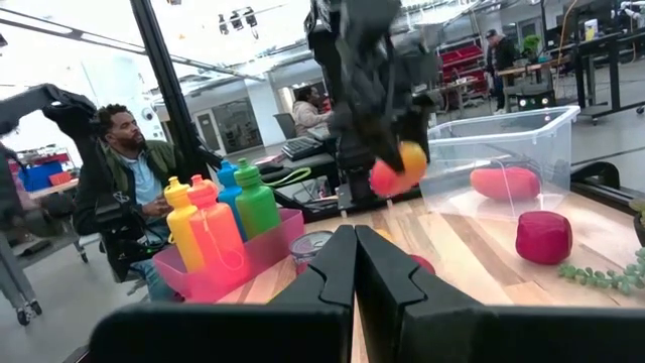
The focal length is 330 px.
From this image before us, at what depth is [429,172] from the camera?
2.022 ft

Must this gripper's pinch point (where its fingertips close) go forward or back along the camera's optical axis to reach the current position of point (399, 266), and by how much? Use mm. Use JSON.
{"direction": "back", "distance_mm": 34}

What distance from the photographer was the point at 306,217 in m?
0.793

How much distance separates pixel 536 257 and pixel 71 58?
4.607 meters

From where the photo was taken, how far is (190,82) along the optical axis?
16.499 feet

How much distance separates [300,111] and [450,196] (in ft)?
10.325

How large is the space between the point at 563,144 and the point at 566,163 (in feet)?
0.161

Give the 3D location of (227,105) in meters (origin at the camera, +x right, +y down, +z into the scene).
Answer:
(-1.509, -1.236, 5.194)

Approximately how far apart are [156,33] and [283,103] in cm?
476.7

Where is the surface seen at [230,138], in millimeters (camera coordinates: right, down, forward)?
(-1484, -719, 5280)

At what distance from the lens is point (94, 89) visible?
12.065ft

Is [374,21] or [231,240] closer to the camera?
[374,21]

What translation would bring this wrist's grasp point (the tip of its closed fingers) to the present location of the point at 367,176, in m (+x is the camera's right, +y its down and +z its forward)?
(0.094, -0.033, 0.656)

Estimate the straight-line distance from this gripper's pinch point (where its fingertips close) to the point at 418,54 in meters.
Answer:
0.343

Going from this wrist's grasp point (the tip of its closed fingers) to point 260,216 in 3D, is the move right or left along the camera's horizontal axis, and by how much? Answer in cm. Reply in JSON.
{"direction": "left", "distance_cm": 12.4}

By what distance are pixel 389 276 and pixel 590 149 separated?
13.765 feet

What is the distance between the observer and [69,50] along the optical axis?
3.553 meters

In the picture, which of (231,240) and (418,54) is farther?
(231,240)

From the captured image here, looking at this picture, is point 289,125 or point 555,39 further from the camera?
point 555,39

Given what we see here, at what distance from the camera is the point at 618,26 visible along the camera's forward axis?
3698 mm

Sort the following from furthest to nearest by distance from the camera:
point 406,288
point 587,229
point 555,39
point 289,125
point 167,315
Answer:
point 555,39, point 289,125, point 587,229, point 406,288, point 167,315

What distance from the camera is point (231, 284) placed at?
55.4 cm

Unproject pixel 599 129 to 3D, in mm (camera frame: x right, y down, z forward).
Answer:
(3240, -628, 3801)

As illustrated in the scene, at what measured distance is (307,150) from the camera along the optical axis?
4.434ft

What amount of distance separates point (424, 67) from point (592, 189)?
0.390 meters

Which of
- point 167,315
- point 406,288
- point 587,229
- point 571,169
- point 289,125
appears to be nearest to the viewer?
point 167,315

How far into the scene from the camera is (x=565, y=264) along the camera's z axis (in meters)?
0.397
